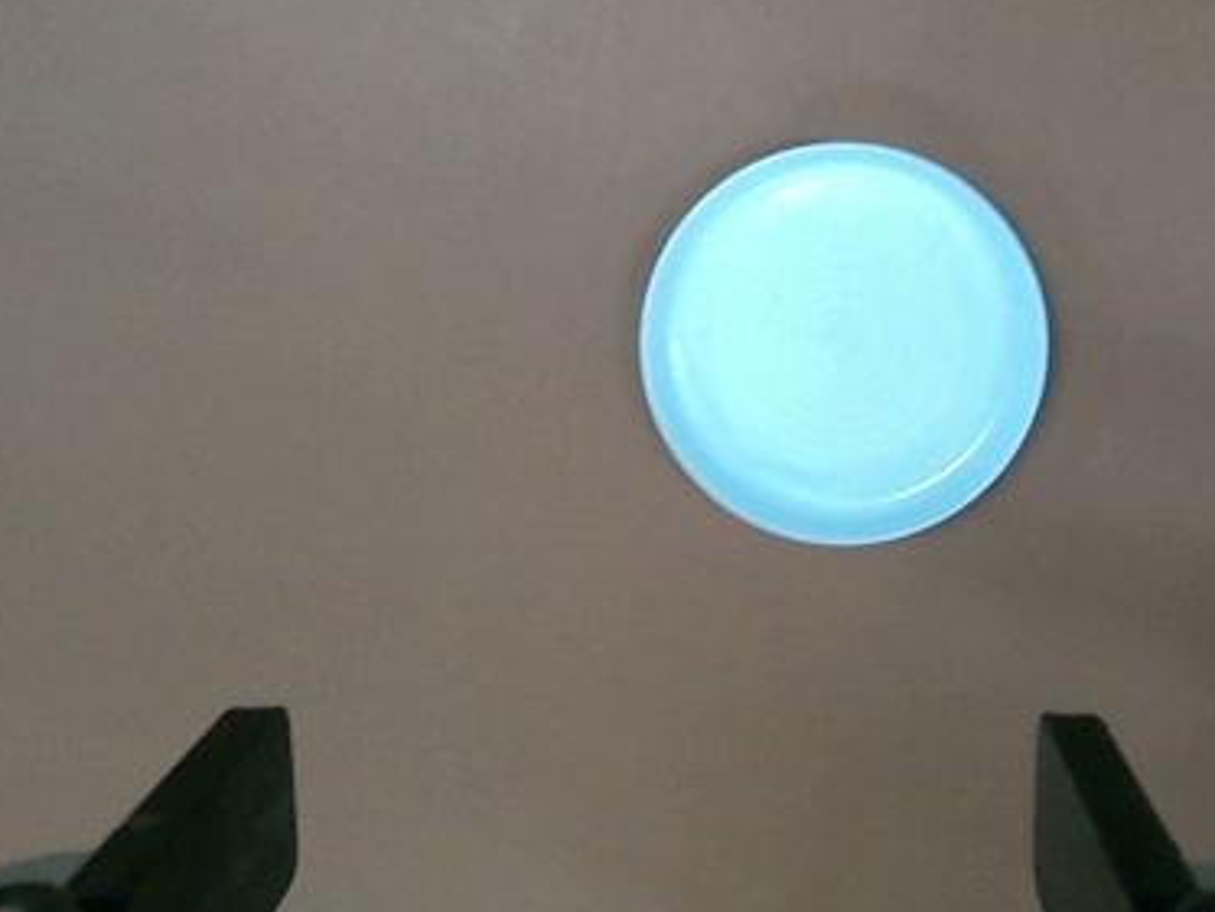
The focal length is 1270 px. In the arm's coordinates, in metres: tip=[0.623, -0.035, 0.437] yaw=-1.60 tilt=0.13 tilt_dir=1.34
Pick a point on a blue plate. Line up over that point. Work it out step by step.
Blue plate: at (845, 343)
Spot straight below the gripper: (837, 380)
Offset right in the image ≈ 0.003 m
Offset up in the image ≈ 0.018 m
Image right, in the arm's axes = (cos(yaw), sin(yaw)) = (cos(-1.60), sin(-1.60)) = (-0.029, -1.000)
Image up, in the arm's axes = (-sin(yaw), cos(yaw)) = (1.000, -0.029)
Move = offset right × image right + offset up × image up = 0.003 × (-0.029, -1.000) + 0.018 × (1.000, -0.029) = (0.018, -0.004) m
Goal = tip + move = (0.623, -0.035) + (0.018, -0.004) = (0.641, -0.039) m
Distance to move = √(0.018² + (-0.004)²) = 0.018 m
Lined up before the move (within 0.02 m)? 0.018 < 0.02, so yes
